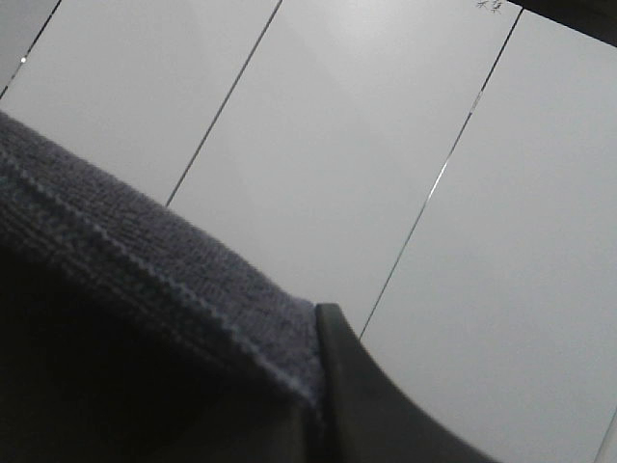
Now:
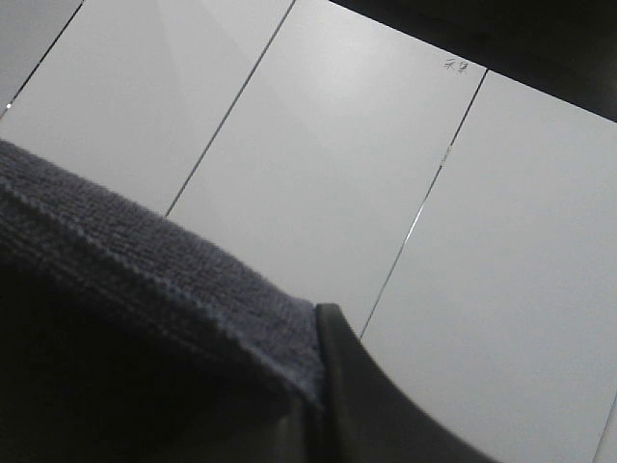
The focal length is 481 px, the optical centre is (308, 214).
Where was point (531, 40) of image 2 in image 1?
out of view
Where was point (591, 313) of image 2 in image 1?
out of view
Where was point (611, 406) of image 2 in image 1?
out of view
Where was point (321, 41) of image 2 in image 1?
out of view
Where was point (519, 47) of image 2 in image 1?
out of view
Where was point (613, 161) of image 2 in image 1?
out of view
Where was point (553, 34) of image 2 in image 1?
out of view
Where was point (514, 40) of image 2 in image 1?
out of view
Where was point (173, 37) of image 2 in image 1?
out of view
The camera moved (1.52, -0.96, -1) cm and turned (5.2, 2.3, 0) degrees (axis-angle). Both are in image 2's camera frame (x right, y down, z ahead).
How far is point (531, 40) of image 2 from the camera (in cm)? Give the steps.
In image 1: out of view, so can't triangulate
Estimated depth ~ 264.4 cm
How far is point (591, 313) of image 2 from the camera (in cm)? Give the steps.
In image 1: out of view, so can't triangulate
Estimated depth ~ 72.8 cm
